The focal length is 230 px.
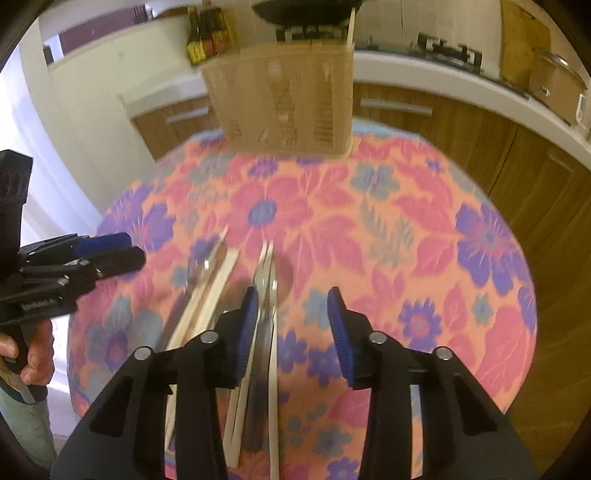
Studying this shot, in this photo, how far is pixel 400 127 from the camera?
37.9 centimetres

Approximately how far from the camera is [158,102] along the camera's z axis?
42.2cm

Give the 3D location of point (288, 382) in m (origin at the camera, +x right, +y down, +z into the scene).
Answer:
(-0.004, 0.103, 0.142)

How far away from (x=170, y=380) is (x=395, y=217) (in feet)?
0.731

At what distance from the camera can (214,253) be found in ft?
0.698

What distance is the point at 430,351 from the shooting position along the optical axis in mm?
137

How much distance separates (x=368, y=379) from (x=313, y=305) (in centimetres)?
11.0

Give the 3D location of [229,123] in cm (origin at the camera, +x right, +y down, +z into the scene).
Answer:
(-9.1, -16.1, 27.6)

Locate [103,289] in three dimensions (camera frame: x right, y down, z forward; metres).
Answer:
(-0.239, 0.062, 0.204)

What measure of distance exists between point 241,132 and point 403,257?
255 mm

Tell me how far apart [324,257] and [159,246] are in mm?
186

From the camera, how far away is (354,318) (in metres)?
0.091

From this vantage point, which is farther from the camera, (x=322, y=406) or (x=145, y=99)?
(x=145, y=99)

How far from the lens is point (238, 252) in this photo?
0.209 metres

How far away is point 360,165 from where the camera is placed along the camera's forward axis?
263 millimetres

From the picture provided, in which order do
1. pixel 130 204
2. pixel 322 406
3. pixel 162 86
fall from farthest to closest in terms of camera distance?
pixel 162 86 → pixel 130 204 → pixel 322 406

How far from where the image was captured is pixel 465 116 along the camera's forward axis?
0.305 m

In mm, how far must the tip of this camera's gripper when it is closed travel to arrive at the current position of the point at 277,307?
53

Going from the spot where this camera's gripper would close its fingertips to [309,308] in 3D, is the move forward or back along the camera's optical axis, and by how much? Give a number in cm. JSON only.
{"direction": "forward", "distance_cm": 4.4}

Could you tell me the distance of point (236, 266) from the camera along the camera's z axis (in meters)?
0.203

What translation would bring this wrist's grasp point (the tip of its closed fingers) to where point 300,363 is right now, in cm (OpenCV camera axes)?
(0.3, 5.4, 2.0)

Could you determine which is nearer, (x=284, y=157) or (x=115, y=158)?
(x=284, y=157)

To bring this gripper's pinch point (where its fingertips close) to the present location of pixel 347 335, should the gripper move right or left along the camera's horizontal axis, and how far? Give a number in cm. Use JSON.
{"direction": "right", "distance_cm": 1.9}

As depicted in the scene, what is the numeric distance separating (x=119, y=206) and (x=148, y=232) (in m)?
0.122

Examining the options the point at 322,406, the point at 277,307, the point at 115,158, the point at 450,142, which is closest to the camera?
the point at 322,406

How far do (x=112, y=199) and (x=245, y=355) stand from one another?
656mm

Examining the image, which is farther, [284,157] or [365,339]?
[284,157]
